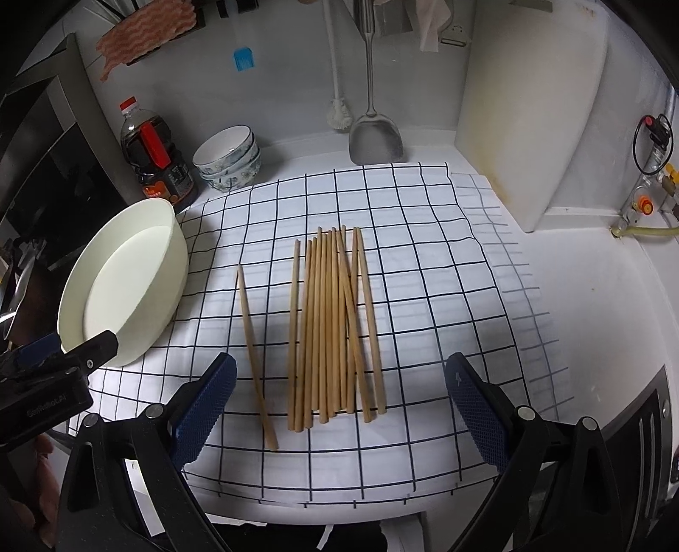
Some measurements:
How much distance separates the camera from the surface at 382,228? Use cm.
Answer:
36 centimetres
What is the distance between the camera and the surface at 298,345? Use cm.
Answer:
28 centimetres
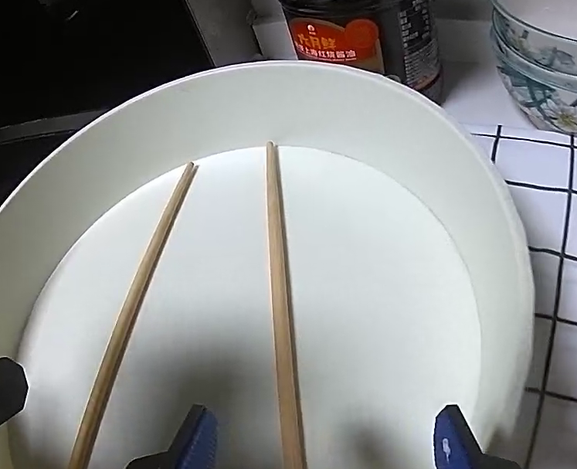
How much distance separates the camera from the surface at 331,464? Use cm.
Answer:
17 centimetres
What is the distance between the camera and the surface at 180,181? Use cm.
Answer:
30 centimetres
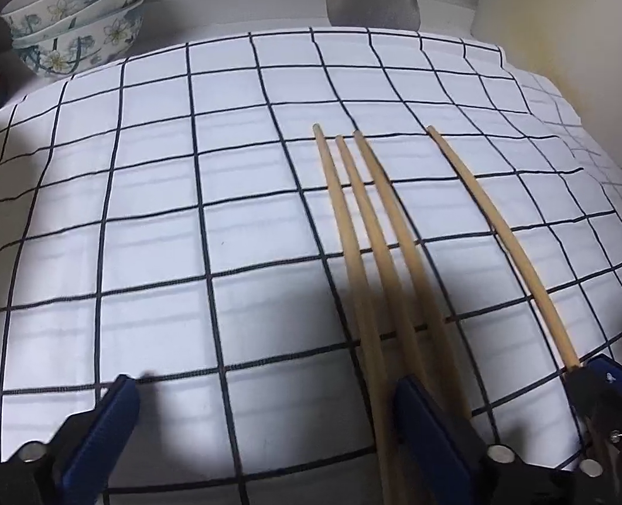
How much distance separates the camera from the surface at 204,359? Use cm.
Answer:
12 centimetres
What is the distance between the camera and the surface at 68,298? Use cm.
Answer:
12 centimetres
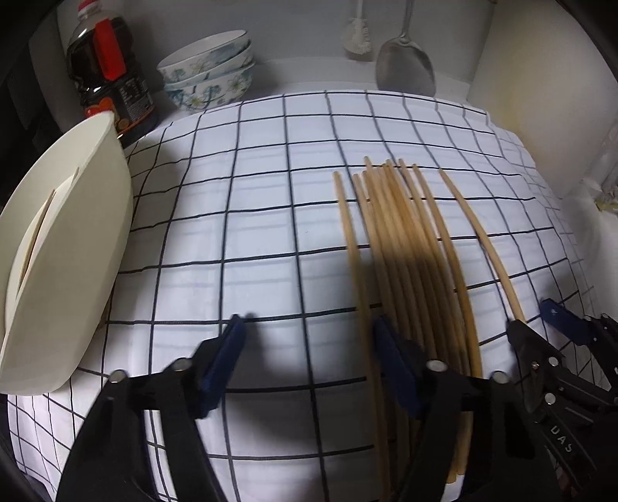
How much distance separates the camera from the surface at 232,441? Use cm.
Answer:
9 centimetres
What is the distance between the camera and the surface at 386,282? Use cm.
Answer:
13 centimetres
